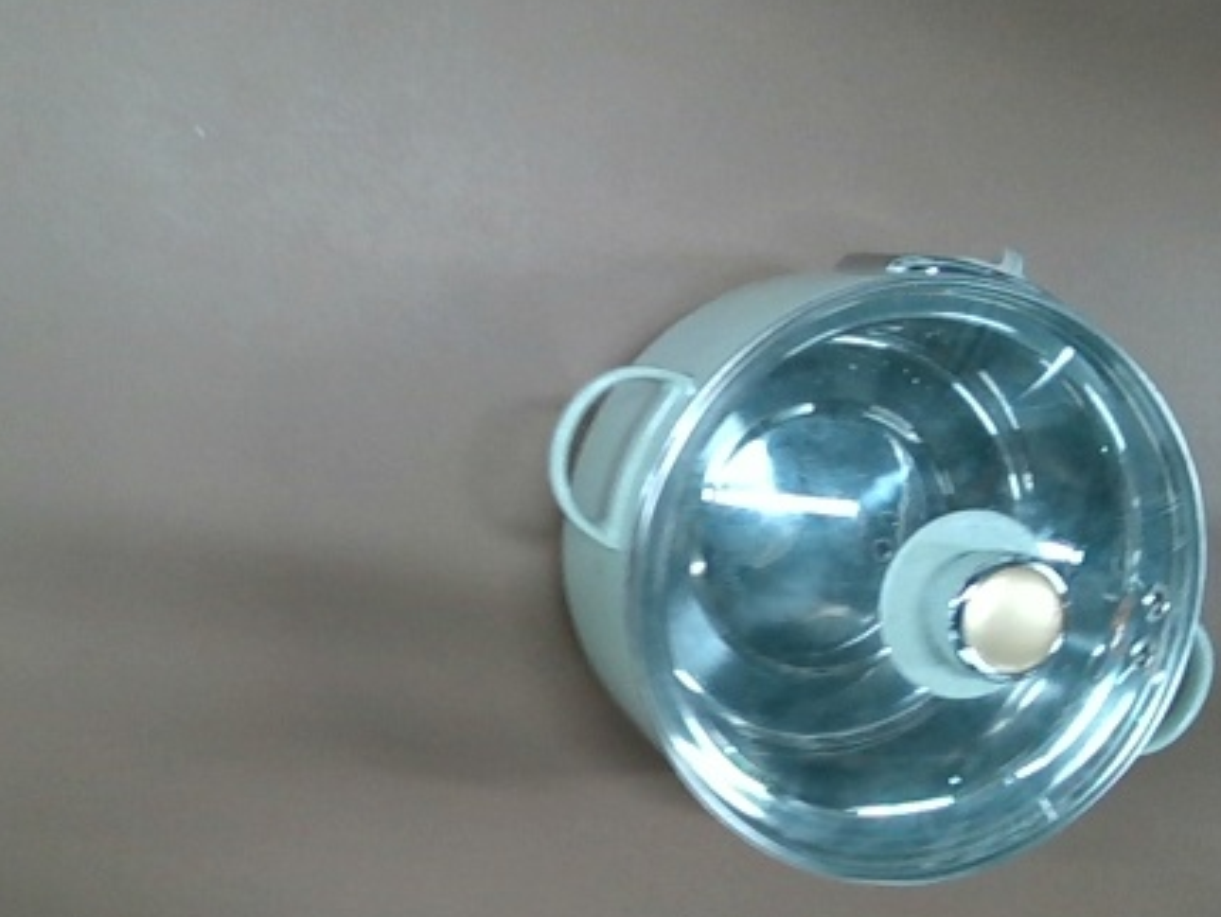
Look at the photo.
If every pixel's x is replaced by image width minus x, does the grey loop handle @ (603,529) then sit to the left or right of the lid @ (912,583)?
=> right
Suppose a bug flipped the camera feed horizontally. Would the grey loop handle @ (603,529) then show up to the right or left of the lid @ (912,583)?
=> right
